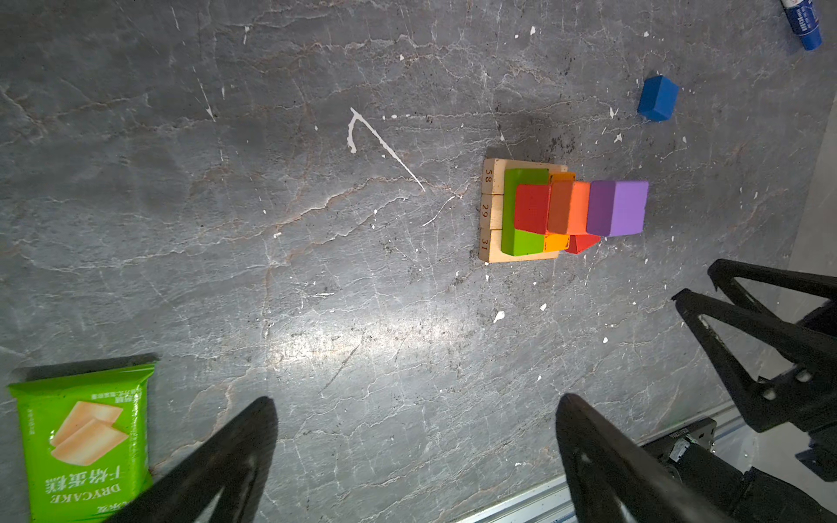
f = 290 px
Operator: How does the arm need to move the fingertips, in the gripper frame, to reach the purple cube seen at x=617, y=198, in centimeters?
Robot: 11.2 right; 3.7 up; 9.3 forward
Operator: How far ahead of the fingertips is the green bar seen at x=518, y=240, measured along the gripper's pointing direction, in centimeters? Digits only.
Robot: 13.4
Operator: In the image from the wrist camera, what shift lines the gripper up on the red block seen at x=533, y=195, in centimeters?
Robot: 7.8 right; 3.0 up
Operator: How far is the fingertip position from the red-orange block seen at x=571, y=193, in centimeters? Digits only.
Robot: 14.1
Operator: Lateral shift needed to align the end effector with the green snack wrapper seen at x=83, y=415, in centimeters?
Robot: 16.7 left
Operator: How far should the hand move laterally to line up with the green bar seen at x=518, y=240, in centimeters?
Robot: 7.7 right
